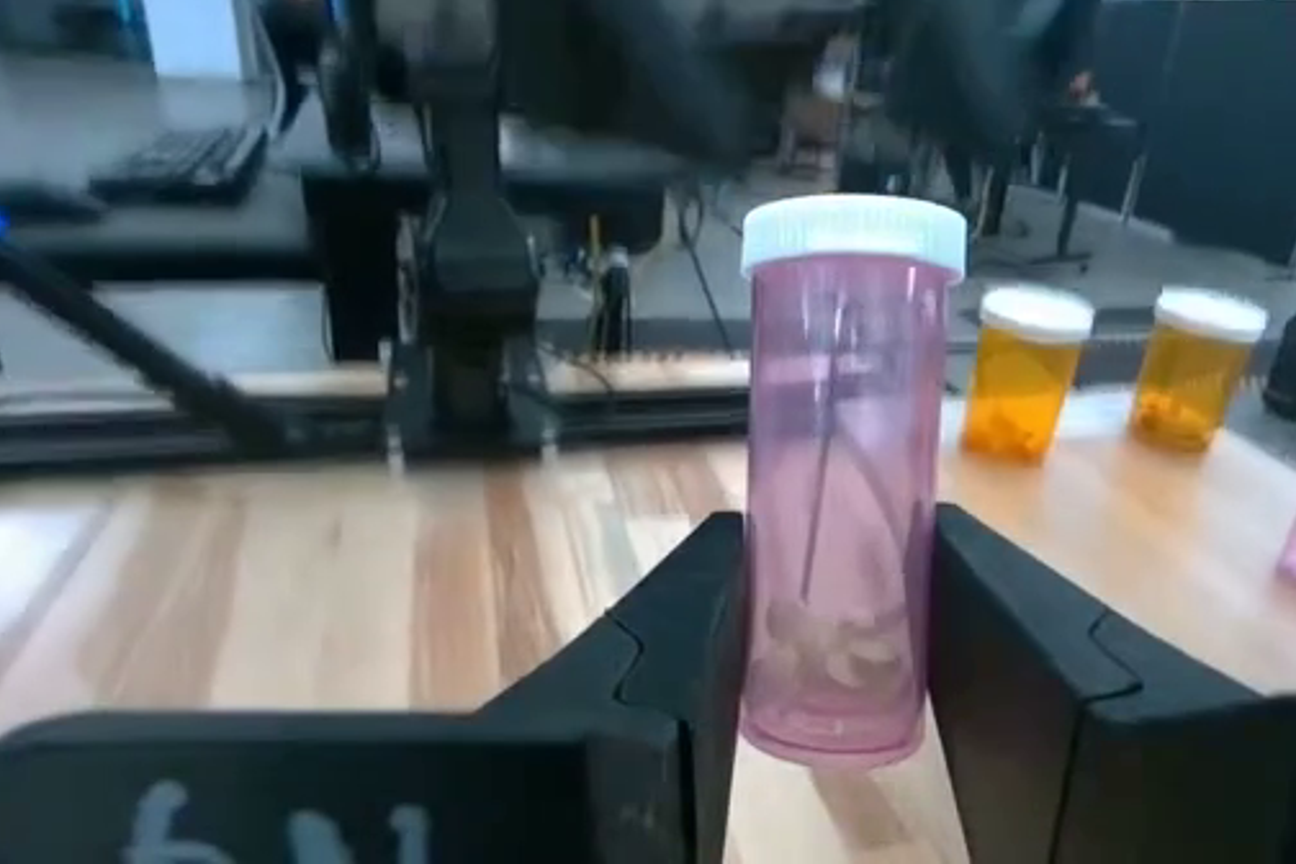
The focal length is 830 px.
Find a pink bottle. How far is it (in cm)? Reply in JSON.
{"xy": [852, 258], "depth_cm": 9.5}
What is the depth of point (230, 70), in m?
4.42
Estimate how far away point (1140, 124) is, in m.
5.11
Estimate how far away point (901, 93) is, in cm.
19.6
